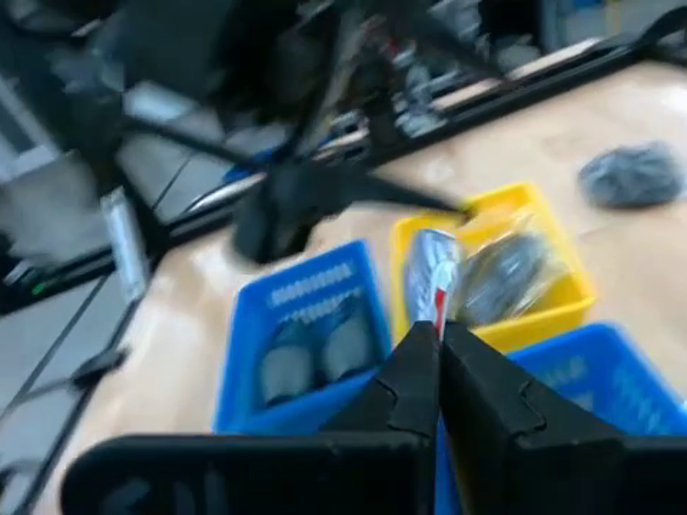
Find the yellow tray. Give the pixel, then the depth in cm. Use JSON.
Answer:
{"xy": [567, 292], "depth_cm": 25.7}

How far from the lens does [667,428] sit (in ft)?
0.575

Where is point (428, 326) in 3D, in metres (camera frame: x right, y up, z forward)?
(0.018, -0.015, 0.098)

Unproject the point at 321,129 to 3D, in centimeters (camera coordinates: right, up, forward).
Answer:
(-0.9, 5.7, 20.8)

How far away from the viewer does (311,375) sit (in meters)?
0.310

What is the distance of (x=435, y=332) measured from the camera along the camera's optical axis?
0.096m

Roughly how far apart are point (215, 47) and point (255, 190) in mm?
73

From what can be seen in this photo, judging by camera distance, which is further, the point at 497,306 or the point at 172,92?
the point at 497,306

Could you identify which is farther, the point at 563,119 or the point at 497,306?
the point at 563,119

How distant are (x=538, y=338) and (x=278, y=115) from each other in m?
0.179

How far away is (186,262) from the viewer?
636 millimetres

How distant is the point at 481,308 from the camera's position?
29.7 cm

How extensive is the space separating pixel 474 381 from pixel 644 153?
412mm

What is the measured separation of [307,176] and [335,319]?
16.5cm

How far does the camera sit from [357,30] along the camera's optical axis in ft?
0.639

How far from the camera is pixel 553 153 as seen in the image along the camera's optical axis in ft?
1.594

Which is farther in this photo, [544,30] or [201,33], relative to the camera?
[544,30]

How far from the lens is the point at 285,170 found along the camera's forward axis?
0.207 meters
